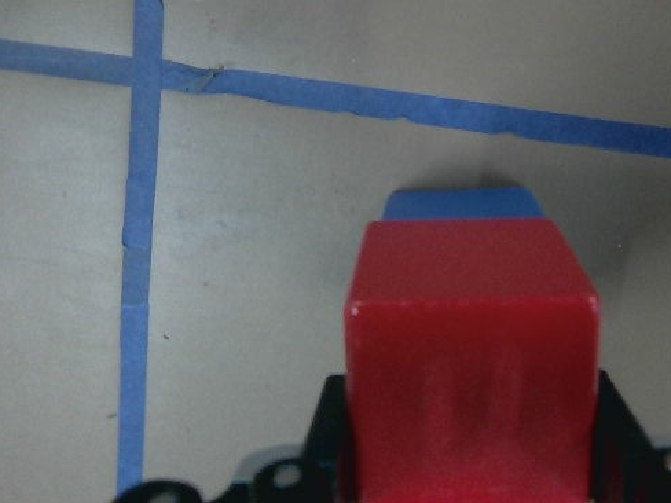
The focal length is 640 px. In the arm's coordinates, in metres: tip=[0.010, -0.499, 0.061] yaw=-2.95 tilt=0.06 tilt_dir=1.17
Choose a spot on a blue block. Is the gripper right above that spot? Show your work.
Blue block: pixel (462, 204)
Going straight down, the gripper lands at: (464, 407)
Gap right in the image ~ 0.001 m
Gap up in the image ~ 0.044 m
Image right, in the arm's axes = (cos(yaw), sin(yaw)) = (cos(-2.95), sin(-2.95)) = (-0.982, -0.190)
Image up, in the arm's axes = (-sin(yaw), cos(yaw)) = (0.190, -0.982)
Move = gap right * image right + gap up * image up = 0.001 * (-0.982, -0.190) + 0.044 * (0.190, -0.982) = (0.007, -0.043) m
Target = tip + move = (0.010, -0.499) + (0.007, -0.043) = (0.017, -0.542) m
Length of the move = sqrt(0.007**2 + (-0.043)**2) = 0.044 m
Lined up (within 0.02 m)? 0.044 >= 0.02, so no
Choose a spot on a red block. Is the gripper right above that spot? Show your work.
Red block: pixel (469, 355)
Going straight down, the gripper lands at: (464, 407)
Gap right in the image ~ 0.000 m
Gap up in the image ~ 0.027 m
Image right, in the arm's axes = (cos(yaw), sin(yaw)) = (cos(-2.95), sin(-2.95)) = (-0.982, -0.190)
Image up, in the arm's axes = (-sin(yaw), cos(yaw)) = (0.190, -0.982)
Move = gap right * image right + gap up * image up = 0.000 * (-0.982, -0.190) + 0.027 * (0.190, -0.982) = (0.005, -0.027) m
Target = tip + move = (0.010, -0.499) + (0.005, -0.027) = (0.015, -0.526) m
Length of the move = sqrt(0.005**2 + (-0.027)**2) = 0.027 m
Lined up (within 0.02 m)? 0.027 >= 0.02, so no
